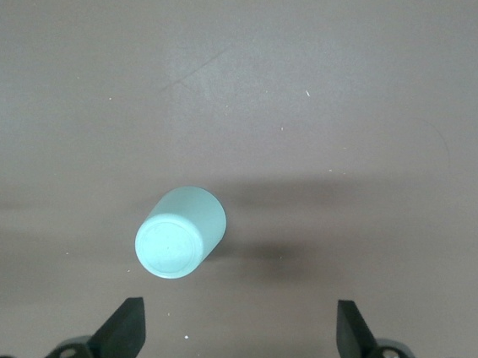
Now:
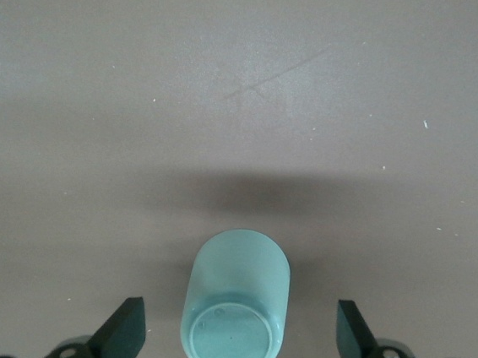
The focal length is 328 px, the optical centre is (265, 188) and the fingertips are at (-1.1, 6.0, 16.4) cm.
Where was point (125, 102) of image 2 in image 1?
[89, 102]
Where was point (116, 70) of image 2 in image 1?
[80, 80]
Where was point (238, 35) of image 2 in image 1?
[163, 45]
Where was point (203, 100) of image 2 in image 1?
[144, 94]
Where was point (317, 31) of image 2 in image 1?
[219, 35]
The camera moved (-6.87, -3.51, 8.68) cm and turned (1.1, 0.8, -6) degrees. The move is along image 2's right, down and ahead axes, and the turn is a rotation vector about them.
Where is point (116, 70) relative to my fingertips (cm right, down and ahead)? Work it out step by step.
Same point in image 1: (80, 80)
Lens distortion: small
With the camera's turn undone = (80, 80) rotated by (-1.1, -0.8, 6) degrees = (87, 67)
Shift in x = 87 - 116 = -29 px
Pixels from centre = 87 - 265 = -178 px
Depth = (focal length · move right - pixels from centre · move ahead) / shift = (328 · (-6.87) - (-178) · 8.68) / (-29) = (-2253.36 - (-1545.04)) / (-29) = -708.32 / (-29) = 24.4 cm
Right of the camera ≈ -11.2 cm
Down from the camera ≈ -8.9 cm
From the fingertips = (right, down, depth) - fingertips = (-11.2, -8.9, 24.4) - (-1.1, 6.0, 16.4) = (-10.1, -14.9, 8.0) cm
If I closed now, would that point be between the fingertips? no
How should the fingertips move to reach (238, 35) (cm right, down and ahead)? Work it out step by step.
Same point in image 1: (163, 45)
Lens distortion: small
With the camera's turn undone = (163, 45) rotated by (-1.1, -0.8, 6) degrees = (174, 42)
Shift in x = 174 - 238 = -64 px
Pixels from centre = 174 - 265 = -91 px
Depth = (focal length · move right - pixels from centre · move ahead) / shift = (328 · (-6.87) - (-91) · 8.68) / (-64) = (-2253.36 - (-789.88)) / (-64) = -1463.48 / (-64) = 22.9 cm
Right of the camera = (x - centre x) · depth / focal length = (238 - 265) · 22.9 / 328 = -1.9 cm
Down from the camera = (y - centre y) · depth / focal length = (35 - 188) · 22.9 / 328 = -10.7 cm
From the fingertips = (right, down, depth) - fingertips = (-1.9, -10.7, 22.9) - (-1.1, 6.0, 16.4) = (-0.8, -16.7, 6.5) cm
If I closed now, would that point be between the fingertips? no
